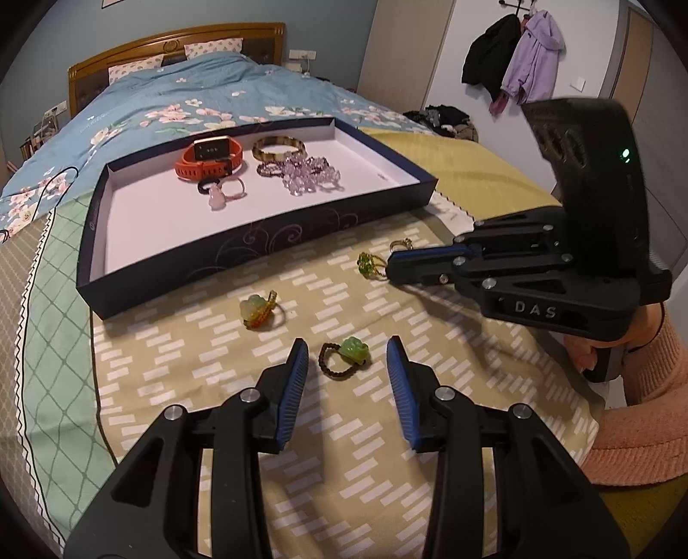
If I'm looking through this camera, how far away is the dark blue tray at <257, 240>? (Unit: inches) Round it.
6 in

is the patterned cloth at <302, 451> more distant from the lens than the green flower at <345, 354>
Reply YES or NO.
NO

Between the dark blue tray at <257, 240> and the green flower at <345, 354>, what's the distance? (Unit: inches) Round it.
3 in

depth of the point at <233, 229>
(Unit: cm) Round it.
14 cm

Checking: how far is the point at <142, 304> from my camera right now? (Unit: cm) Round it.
13 cm

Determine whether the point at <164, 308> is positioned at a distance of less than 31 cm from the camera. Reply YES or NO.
YES

